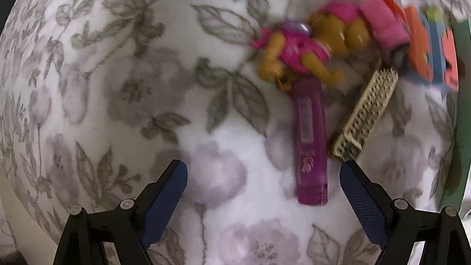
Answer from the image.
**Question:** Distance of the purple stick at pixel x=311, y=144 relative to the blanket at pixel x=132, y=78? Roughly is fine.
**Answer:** Around 135 millimetres, point to point.

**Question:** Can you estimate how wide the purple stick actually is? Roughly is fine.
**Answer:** roughly 21 millimetres

